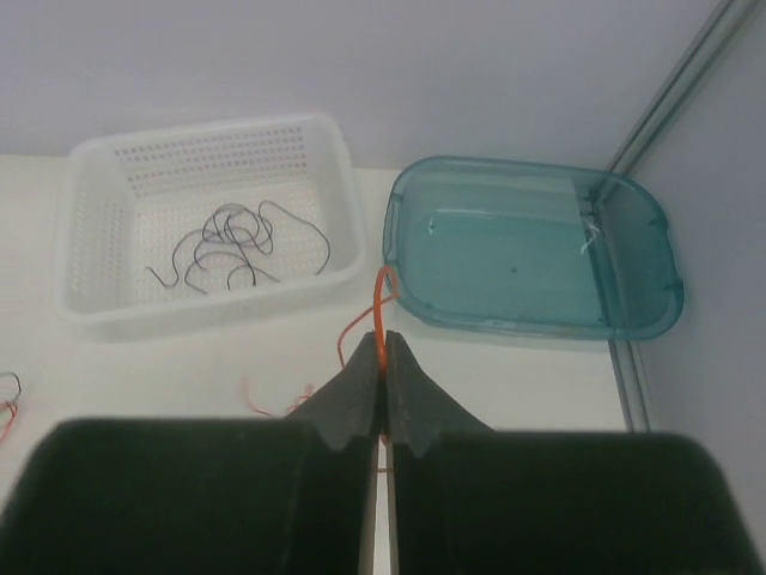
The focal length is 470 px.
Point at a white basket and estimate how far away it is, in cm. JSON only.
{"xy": [139, 191], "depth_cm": 66.6}
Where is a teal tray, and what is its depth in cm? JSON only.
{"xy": [498, 246], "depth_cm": 69.4}
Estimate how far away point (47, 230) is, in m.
0.66
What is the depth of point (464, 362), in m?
0.60
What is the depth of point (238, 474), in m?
0.03
